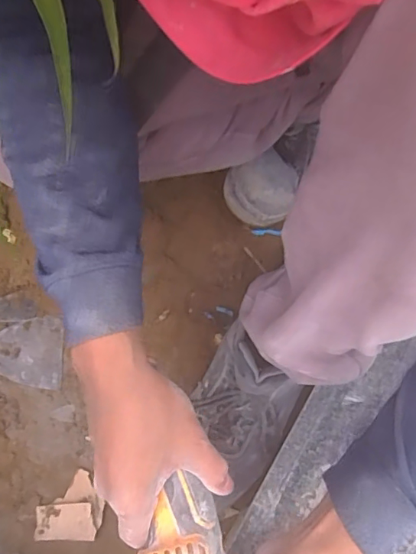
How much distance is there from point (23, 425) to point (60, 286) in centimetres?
33.3

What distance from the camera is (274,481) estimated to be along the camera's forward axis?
0.423 m

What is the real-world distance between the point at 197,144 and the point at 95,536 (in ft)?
1.403

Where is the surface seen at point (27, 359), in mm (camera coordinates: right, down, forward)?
(-230, 109, 580)

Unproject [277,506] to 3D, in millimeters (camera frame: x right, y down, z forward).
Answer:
(61, 210, 412)

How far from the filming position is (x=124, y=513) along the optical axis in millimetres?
275

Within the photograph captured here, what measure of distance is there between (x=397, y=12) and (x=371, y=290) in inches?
4.66

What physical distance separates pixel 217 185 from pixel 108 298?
1.353ft

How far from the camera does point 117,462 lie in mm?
278

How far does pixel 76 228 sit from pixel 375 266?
0.175 meters

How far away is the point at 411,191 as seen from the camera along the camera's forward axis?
18.2cm

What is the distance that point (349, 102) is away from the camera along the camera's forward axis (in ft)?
0.655

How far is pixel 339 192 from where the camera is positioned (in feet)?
0.751

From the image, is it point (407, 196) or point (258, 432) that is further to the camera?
point (258, 432)

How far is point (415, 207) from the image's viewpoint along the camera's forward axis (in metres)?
0.184

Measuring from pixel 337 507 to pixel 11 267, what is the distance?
50.4 cm

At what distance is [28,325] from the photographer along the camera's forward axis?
0.596m

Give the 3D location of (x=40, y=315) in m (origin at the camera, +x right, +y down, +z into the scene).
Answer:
(-0.219, 0.055, 0.603)

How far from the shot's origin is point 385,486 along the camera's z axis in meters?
0.291
